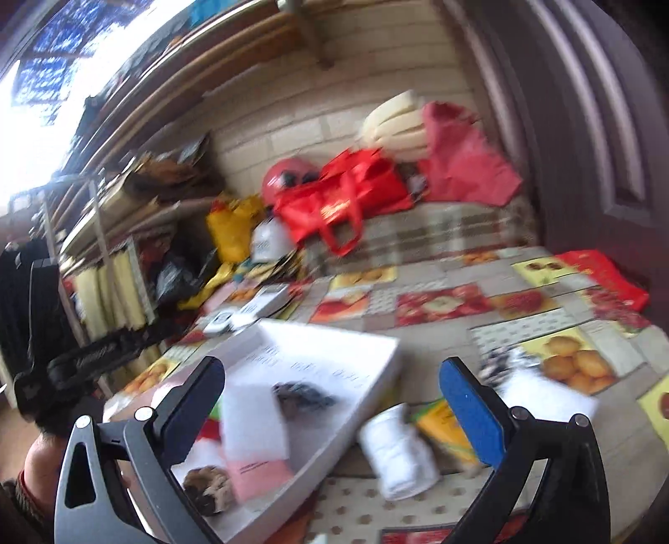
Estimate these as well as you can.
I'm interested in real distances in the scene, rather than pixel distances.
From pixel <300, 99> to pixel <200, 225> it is 783 millimeters.
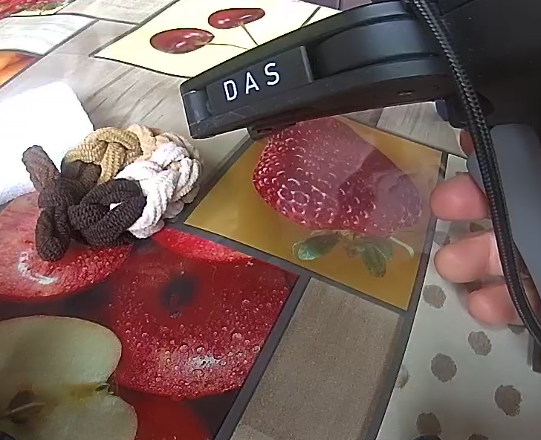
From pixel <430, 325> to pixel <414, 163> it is 89 millimeters.
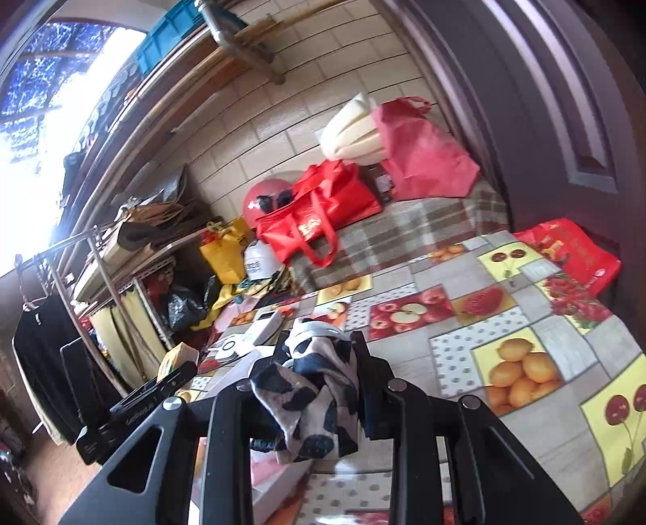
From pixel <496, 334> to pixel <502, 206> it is 499 millimeters.
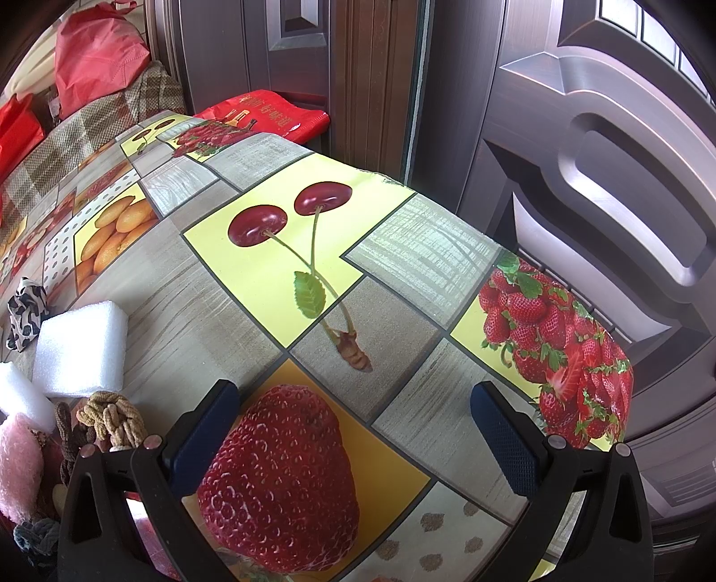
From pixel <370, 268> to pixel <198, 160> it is 218 millimeters.
